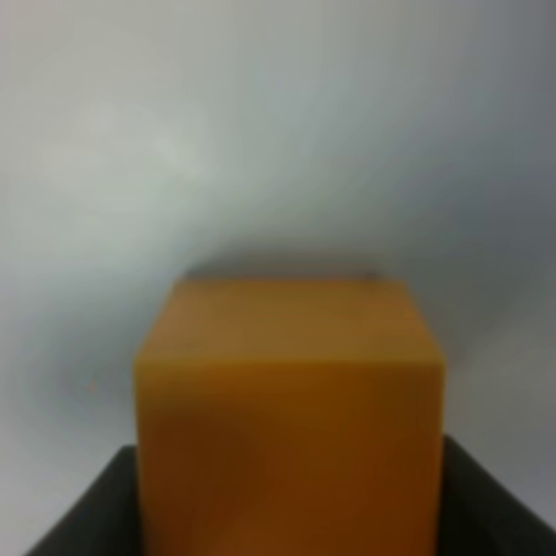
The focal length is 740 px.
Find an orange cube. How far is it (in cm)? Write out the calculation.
Pixel: (287, 414)
Opposite edges: (136, 431), (441, 431)
Apparent size = 441 - 136 = 305 px
True size ~ 4.3 cm
Distance from the camera = focal length * true size / apparent size = 740 * 4.3 / 305 = 10.4 cm
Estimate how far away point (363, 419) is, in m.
0.10
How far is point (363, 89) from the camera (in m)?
0.12
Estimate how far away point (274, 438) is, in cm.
10.4
